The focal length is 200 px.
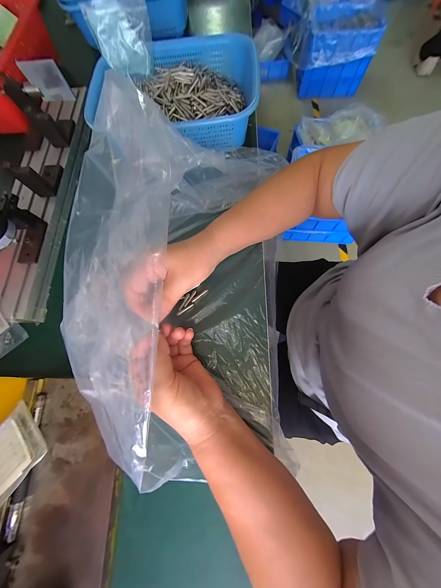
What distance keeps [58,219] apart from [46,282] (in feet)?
0.371

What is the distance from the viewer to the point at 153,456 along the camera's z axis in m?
0.216

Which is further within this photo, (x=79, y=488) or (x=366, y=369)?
(x=79, y=488)

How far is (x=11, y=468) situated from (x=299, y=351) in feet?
1.460

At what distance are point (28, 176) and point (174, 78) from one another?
0.298 metres

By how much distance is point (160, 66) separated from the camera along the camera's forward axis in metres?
0.387

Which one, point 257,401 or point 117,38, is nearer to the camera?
point 257,401

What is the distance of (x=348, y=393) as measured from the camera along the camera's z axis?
0.757 ft

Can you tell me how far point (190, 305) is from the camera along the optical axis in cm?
29.9

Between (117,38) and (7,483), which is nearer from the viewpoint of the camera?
(7,483)

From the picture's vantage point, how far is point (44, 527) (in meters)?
0.229

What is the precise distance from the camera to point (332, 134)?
3.367 ft

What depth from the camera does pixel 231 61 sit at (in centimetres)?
36.9

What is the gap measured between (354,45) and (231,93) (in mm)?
1451

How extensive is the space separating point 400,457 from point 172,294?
0.257 m

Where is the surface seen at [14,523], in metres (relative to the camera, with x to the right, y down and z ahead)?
(-0.232, 0.258, 0.224)

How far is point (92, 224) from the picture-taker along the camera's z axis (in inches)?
10.29

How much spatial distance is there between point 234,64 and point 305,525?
26.60 inches

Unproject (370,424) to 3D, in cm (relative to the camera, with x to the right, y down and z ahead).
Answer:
(15.3, 13.3, 20.3)

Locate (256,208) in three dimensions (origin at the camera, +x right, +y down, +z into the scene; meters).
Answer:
(0.052, -0.124, 0.288)

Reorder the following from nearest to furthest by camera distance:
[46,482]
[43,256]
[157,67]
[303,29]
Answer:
[46,482] → [43,256] → [157,67] → [303,29]

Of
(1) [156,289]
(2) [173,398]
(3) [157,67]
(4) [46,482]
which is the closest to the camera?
(2) [173,398]

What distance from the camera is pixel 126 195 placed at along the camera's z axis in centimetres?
28.1
